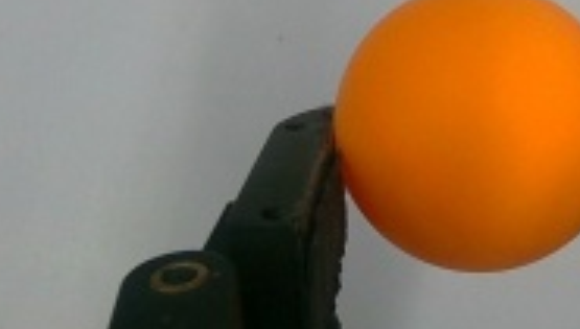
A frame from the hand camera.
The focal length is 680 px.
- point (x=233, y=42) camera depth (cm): 28
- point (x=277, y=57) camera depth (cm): 28
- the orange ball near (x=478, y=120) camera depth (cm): 7
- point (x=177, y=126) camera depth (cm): 29
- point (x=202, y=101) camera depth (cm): 28
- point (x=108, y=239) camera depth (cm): 29
